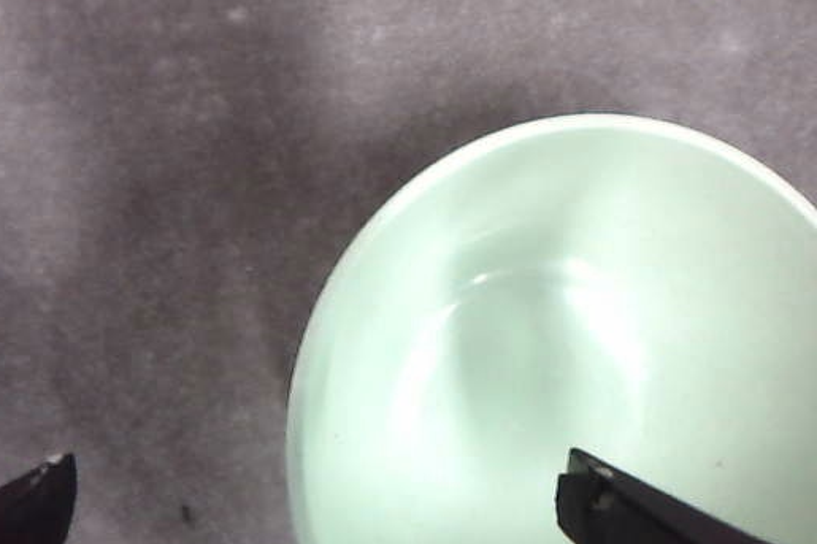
Work out how far left or right the top green bowl @ (592, 283) is from the claw. Reply in plain English. It's 7.4 cm to the right.
Going 10 cm along the direction the fingers point: short of the top green bowl @ (592, 283) still? Return a boolean. false
